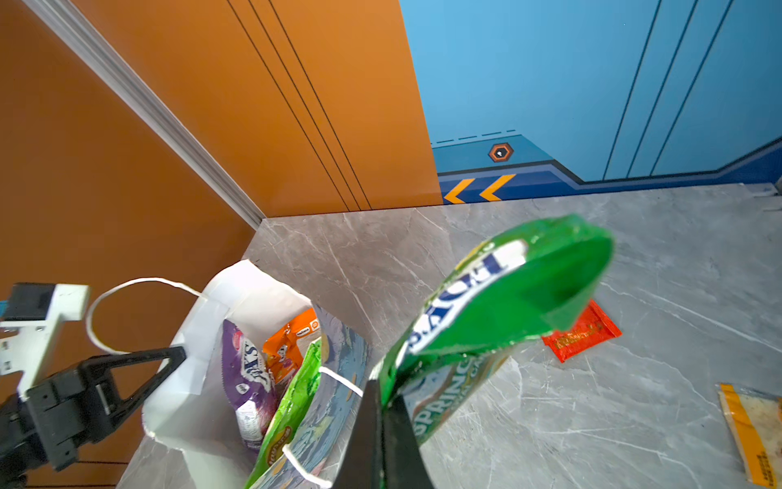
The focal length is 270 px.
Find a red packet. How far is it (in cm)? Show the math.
Position in the image: (581, 334)
Edge pixels: (556, 355), (607, 316)
Apparent span = sqrt((607 - 556)^2 + (355 - 316)^2) = 64 px
Real span ≈ 9.9 cm
Distance = focal length * real span / apparent span = 270 * 9.9 / 64 = 41.8 cm
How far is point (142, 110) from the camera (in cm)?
63.5
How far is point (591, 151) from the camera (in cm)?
51.3
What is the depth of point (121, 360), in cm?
26.7
